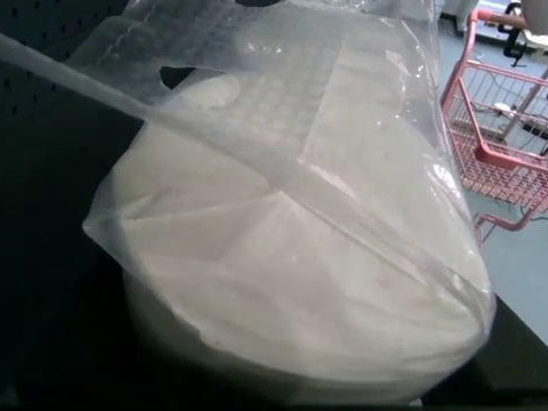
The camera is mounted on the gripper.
> From where this photo was taken, how far away is the point at (x=86, y=161)?
A: 0.079 m
B: 0.197 m
C: 0.125 m
D: 0.312 m
D: 0.312 m
> What depth does the camera see the point at (x=18, y=131) at?
A: 0.209 m
B: 0.315 m
C: 0.091 m
D: 0.138 m
B: 0.315 m
> Quick one: depth of the point at (x=65, y=87)?
A: 2.292 m
B: 0.360 m
C: 0.667 m
D: 1.237 m
B: 0.360 m
> Distance of the point at (x=96, y=45) from camera < 0.91 m?
A: Yes
B: No
A: Yes
> Depth reading at the point at (x=41, y=96)?
A: 0.102 m
B: 0.056 m
C: 0.341 m
D: 0.186 m
C: 0.341 m
